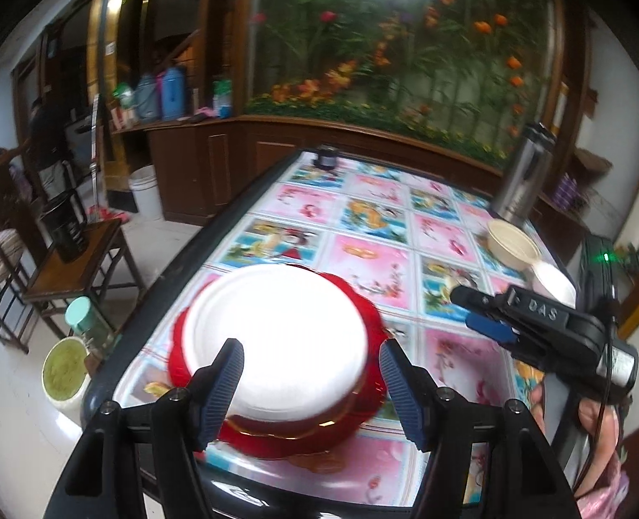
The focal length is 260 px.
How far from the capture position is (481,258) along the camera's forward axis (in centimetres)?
43.2

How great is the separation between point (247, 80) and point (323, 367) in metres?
1.549

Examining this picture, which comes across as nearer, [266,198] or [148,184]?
[266,198]

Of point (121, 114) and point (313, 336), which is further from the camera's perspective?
point (121, 114)

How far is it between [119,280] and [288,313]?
1.381 metres

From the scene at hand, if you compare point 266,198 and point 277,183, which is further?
point 277,183

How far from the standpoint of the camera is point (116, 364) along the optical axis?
0.648ft

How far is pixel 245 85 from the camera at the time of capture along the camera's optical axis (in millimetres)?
1190

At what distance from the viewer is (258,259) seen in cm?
35.6

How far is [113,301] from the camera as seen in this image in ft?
3.340

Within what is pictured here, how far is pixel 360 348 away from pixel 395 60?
1.412 meters

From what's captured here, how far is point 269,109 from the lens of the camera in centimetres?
127.1

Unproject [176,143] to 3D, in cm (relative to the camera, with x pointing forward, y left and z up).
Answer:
(125.7, 83.9, 70.7)

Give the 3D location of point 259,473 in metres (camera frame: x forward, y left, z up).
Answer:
(0.154, 0.048, -0.175)

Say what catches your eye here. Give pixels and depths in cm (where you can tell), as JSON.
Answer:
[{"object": "white plate", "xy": [279, 339], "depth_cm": 19.9}, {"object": "steel flask", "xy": [524, 172]}, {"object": "green-lidded bottle", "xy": [86, 323]}, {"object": "red plate", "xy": [369, 411], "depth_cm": 17.0}, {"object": "small dark jar", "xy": [325, 156], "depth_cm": 62.2}]

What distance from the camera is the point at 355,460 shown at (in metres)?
0.171

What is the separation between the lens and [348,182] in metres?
0.594

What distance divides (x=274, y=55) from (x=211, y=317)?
149.6 centimetres
